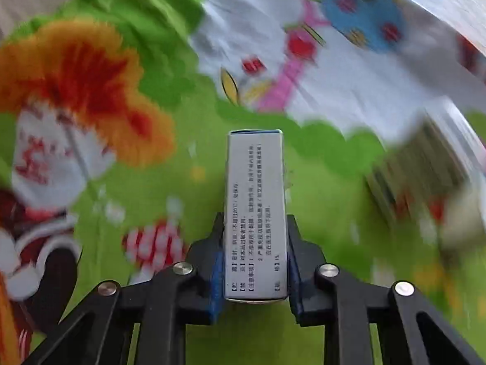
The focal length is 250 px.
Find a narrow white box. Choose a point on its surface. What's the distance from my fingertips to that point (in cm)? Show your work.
Where the fingertips would meet: at (253, 219), depth ≈ 13.1 cm
Narrow white box: at (256, 212), depth ≈ 9.9 cm
Forward = object depth - fingertip depth = 9.9 - 13.1 = -3.2 cm
Right of the fingertips ≈ 0.1 cm
Down from the fingertips ≈ -1.1 cm
Total distance = sqrt(forward^2 + right^2 + down^2) = sqrt((-3.2)^2 + 0.1^2 + (-1.1)^2) = 3.4 cm
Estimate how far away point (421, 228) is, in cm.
14.4
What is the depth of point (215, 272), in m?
0.080
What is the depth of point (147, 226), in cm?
12.0
